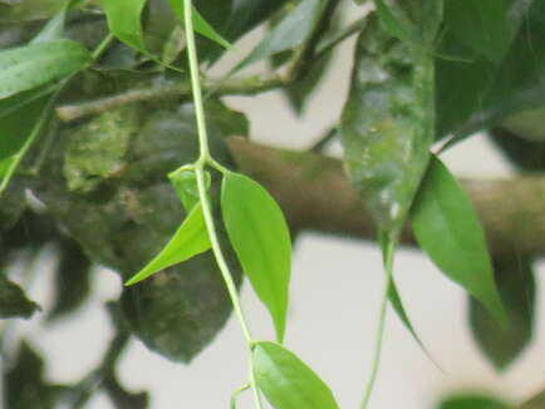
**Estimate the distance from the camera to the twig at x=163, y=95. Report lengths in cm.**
69.3 cm or so.

